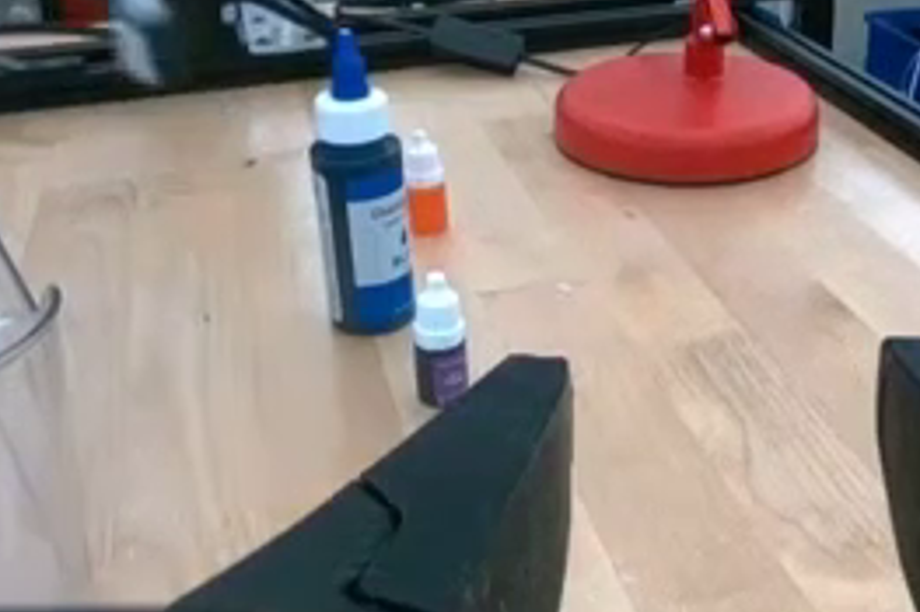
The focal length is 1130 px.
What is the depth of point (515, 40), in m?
0.749
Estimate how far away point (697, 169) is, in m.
0.583
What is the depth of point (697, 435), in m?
0.402
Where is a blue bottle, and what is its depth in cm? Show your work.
Pixel: (365, 197)
Opposite edges: (340, 30), (378, 335)
Apparent span = sqrt((378 - 340)^2 + (335 - 30)^2) = 307 px
Actual span ≈ 12.3 cm
Depth = focal length * actual span / apparent span = 1130 * 12.3 / 307 = 45.3 cm
